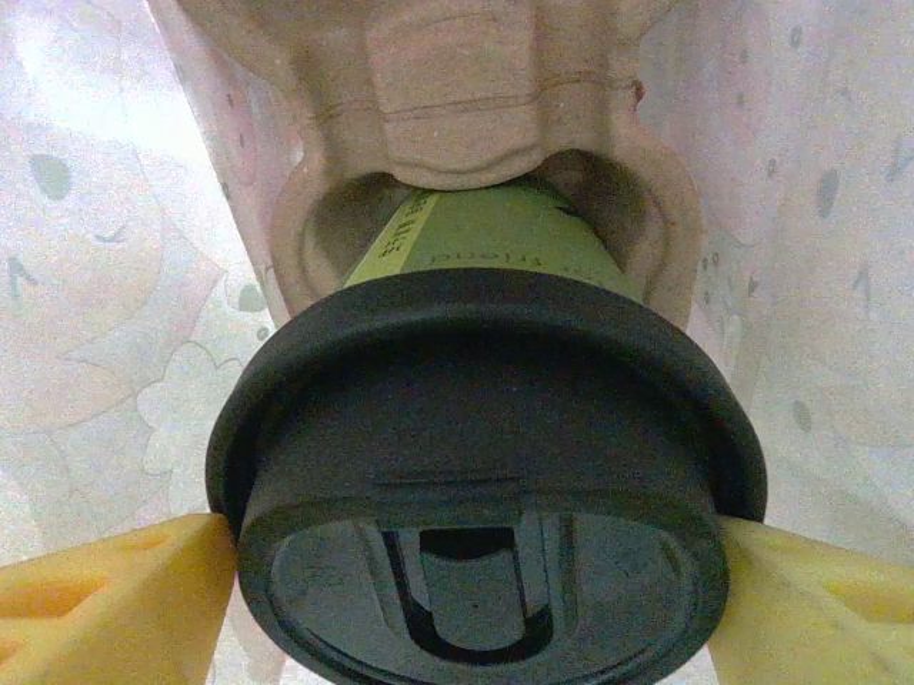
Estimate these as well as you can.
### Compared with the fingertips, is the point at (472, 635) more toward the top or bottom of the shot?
Bottom

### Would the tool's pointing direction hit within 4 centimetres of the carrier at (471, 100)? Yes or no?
No

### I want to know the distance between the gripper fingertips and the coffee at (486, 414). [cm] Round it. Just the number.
3

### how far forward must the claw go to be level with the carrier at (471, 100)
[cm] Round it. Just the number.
6

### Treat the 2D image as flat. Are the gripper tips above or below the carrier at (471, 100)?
Below

